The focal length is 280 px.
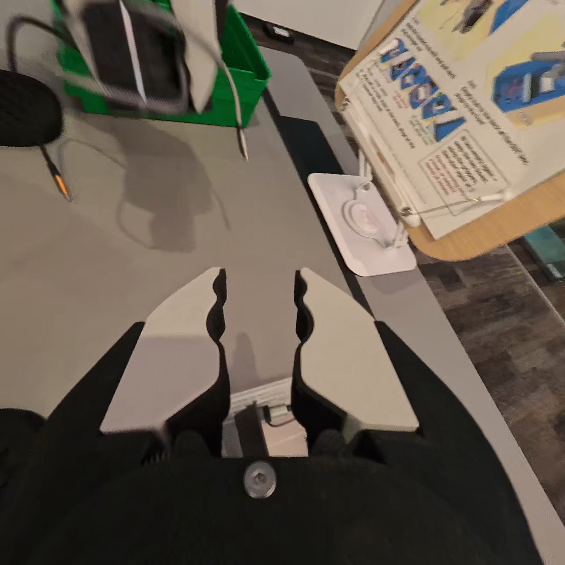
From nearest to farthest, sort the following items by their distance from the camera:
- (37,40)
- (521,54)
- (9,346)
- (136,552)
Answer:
(136,552)
(9,346)
(521,54)
(37,40)

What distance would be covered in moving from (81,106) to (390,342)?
0.54 metres

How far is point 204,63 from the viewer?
0.656 feet

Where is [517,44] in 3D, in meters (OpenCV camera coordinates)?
(0.233, -0.238, 0.300)

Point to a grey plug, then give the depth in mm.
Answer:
(242, 142), 430 mm

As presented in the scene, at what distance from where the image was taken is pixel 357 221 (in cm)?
51.7

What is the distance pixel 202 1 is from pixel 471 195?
303 millimetres

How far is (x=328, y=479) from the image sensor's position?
5.0 centimetres

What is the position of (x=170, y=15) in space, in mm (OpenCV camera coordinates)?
(-69, -161, 165)

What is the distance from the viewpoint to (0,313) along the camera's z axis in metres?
0.25

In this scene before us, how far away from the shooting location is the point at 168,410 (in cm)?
6.4

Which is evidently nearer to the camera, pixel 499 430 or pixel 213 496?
pixel 213 496

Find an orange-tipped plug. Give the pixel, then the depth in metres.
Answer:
(59, 181), 0.319 metres

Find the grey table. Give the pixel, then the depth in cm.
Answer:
[41, 277], 27.5 cm

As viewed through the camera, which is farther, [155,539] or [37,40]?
[37,40]

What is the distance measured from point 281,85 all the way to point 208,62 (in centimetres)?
55.3

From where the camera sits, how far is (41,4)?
463 mm

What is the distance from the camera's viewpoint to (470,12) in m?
0.33

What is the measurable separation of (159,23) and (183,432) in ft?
0.74

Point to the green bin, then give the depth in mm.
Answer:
[240,74], 425 mm

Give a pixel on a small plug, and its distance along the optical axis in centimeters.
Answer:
[276,411], 30.6 centimeters

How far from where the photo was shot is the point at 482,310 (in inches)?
71.67

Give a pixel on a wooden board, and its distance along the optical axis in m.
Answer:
[464, 245], 0.323 m
